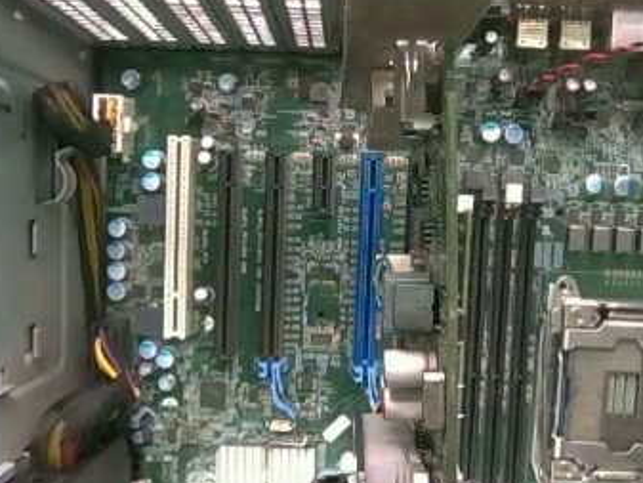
Is the separation between point (x=558, y=0) and the camera under 8 inches? (yes/no)
Answer:
no
Can you tell how far point (x=117, y=294) is from the camera? I need it in inches. No need to be exact. Write numbers in words.
Answer:
thirteen inches
So how far away from us is point (x=248, y=104) in this picture? I need it in inches. No need to be exact. Write numbers in words.
Answer:
thirteen inches
Camera-to-point (x=52, y=161) range? I need it in inches. No need to be exact. Write numbers in words.
Answer:
twelve inches
depth of point (x=153, y=319)
I need it in inches. No need to be exact. Write numbers in words.
Answer:
thirteen inches
